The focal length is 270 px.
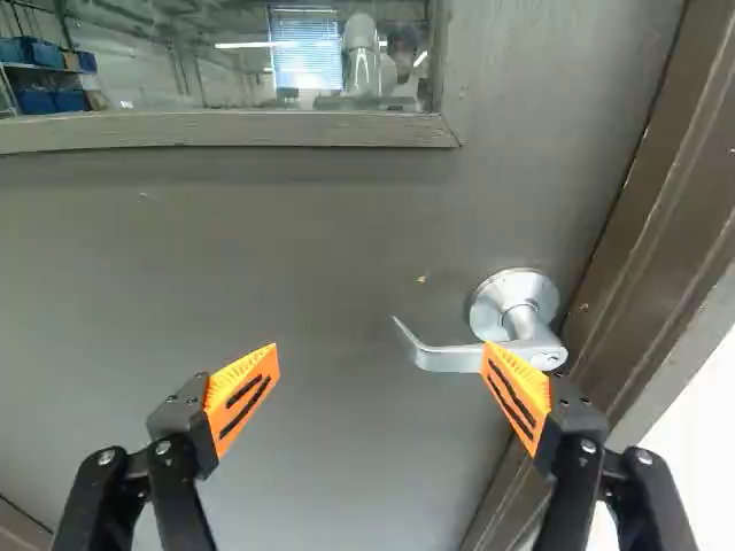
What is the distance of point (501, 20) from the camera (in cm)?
17.0

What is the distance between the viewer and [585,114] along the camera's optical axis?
7.67 inches

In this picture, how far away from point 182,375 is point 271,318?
0.15m

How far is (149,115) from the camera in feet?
0.62

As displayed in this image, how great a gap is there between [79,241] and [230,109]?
18.8 cm

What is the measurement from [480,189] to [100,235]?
331mm

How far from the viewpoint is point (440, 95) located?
7.33 inches

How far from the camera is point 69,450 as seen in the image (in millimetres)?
407

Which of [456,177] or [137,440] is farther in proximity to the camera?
[137,440]

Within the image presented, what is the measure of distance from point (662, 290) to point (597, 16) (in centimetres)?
18.9

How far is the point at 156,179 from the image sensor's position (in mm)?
216

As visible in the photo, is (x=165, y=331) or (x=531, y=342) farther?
(x=165, y=331)

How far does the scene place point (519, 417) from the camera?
0.446ft

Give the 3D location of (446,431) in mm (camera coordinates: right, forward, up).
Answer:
(96, 382, -200)

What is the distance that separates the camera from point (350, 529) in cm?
55.2

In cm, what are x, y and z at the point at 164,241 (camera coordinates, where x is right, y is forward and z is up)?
(-18.8, 24.1, 4.1)

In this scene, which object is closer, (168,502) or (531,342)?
(168,502)

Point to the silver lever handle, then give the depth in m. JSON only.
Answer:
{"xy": [449, 357], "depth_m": 0.216}
